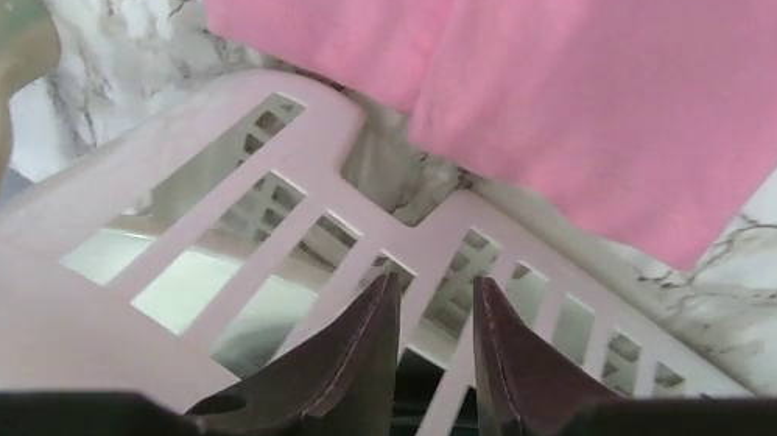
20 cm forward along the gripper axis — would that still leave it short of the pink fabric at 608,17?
No

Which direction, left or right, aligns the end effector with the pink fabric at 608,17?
Right

